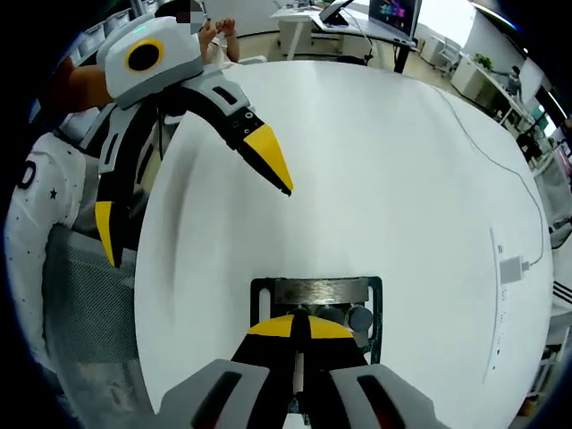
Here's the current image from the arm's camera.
Q: Camera-to-grey round cap at (359, 318) range? Roughly is fine.
A: About 118 millimeters
Q: Camera-to-vise at (315, 290) range? Roughly is fine.
A: About 145 millimeters
Q: Camera-to-point (302, 239) range? Roughly is fine.
A: About 201 millimeters
